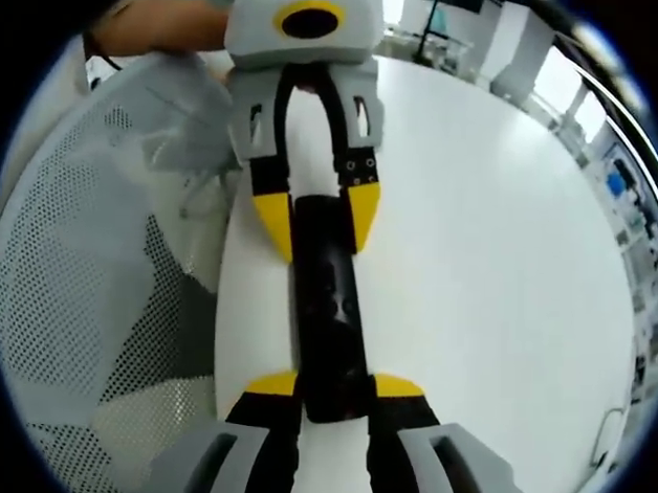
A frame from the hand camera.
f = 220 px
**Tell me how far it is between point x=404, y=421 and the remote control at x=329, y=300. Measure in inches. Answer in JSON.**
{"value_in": 3.1}

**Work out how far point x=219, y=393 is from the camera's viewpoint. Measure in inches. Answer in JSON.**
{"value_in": 4.2}

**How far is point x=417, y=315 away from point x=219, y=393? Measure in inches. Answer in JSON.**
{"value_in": 5.7}

